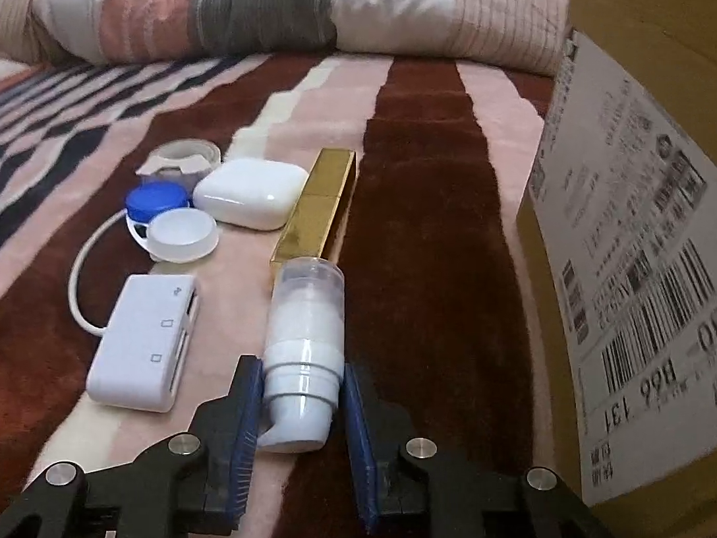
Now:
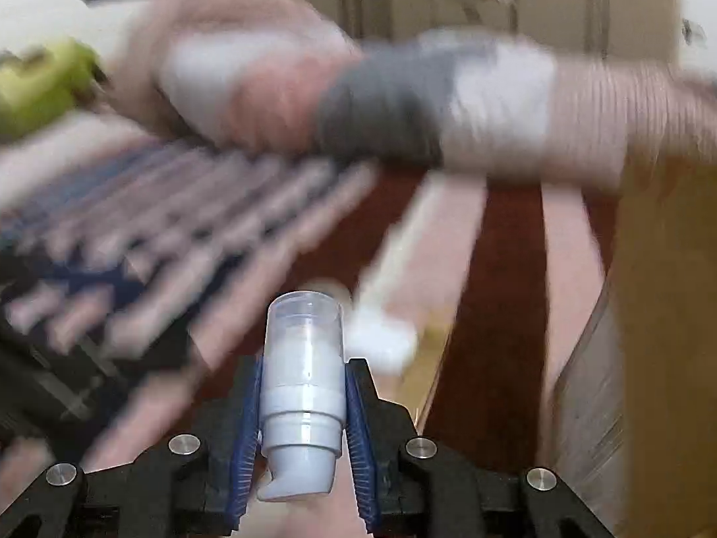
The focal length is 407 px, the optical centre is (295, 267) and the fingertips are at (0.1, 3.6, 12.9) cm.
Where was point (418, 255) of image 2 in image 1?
[310, 110]
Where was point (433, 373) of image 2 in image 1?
[335, 203]
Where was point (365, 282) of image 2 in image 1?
[242, 139]
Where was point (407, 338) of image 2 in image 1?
[296, 177]
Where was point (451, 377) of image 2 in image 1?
[369, 214]
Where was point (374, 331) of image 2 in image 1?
[254, 175]
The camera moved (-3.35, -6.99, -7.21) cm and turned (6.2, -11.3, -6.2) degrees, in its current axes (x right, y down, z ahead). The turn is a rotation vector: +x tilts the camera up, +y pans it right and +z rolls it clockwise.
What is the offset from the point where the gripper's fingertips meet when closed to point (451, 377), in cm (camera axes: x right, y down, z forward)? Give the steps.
Same point in image 1: (369, 214)
Lens distortion: too large to triangulate
Estimated depth ≈ 24.2 cm
Right of the camera ≈ 10.0 cm
Down from the camera ≈ 7.1 cm
From the fingertips = (right, down, depth) - fingertips = (10.0, 7.1, 24.2) - (0.1, 3.6, 12.9) = (9.9, 3.5, 11.3) cm
Between the fingers? no
